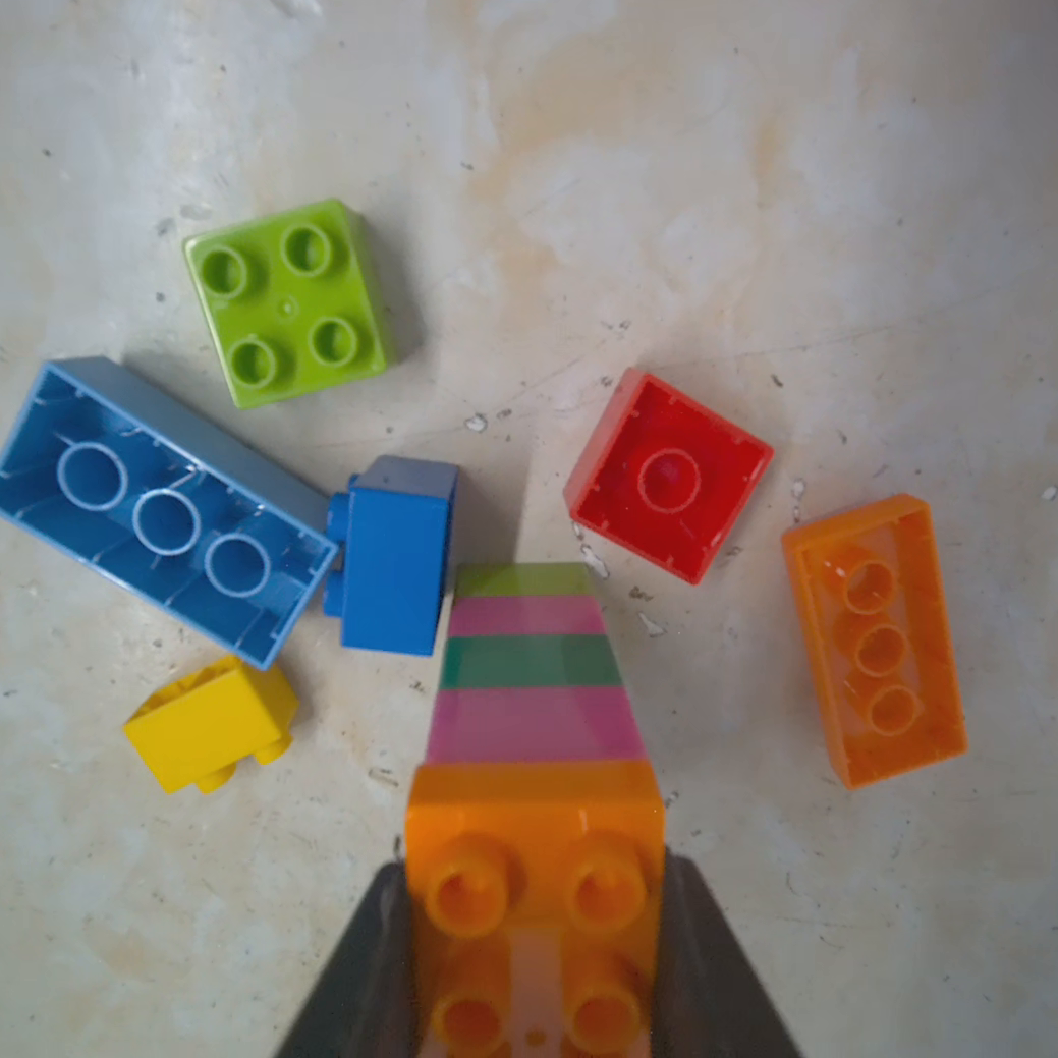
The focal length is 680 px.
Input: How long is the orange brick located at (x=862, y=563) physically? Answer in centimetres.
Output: 6.1 centimetres
